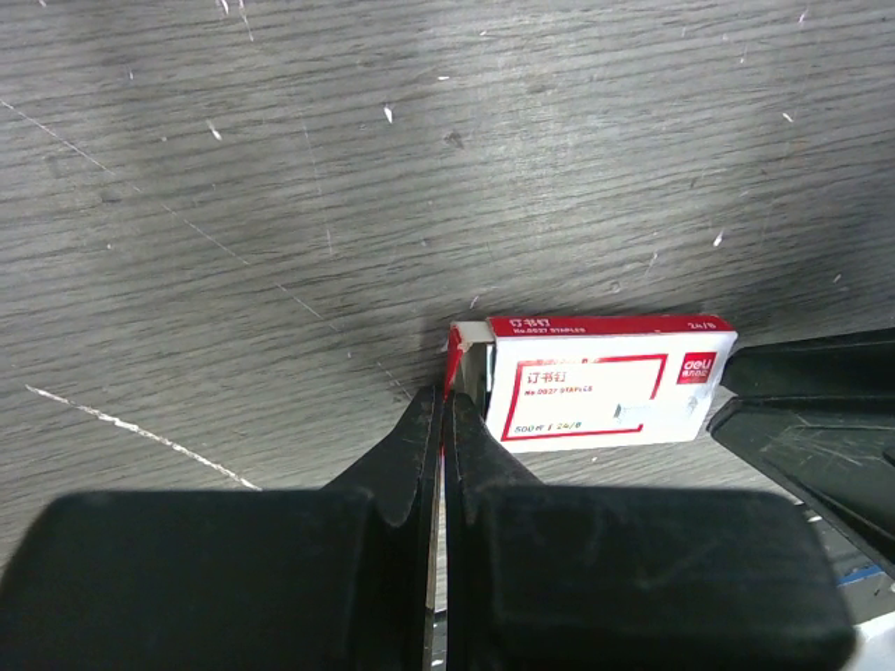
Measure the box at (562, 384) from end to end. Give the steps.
Actual size ≈ 7.7 cm
Opposite edges: (446, 385), (718, 383)
Size in pixels = √((718 − 446)² + (385 − 383)²) = 272 px
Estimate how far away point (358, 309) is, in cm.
13.4
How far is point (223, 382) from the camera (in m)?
0.135
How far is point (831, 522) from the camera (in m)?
0.136
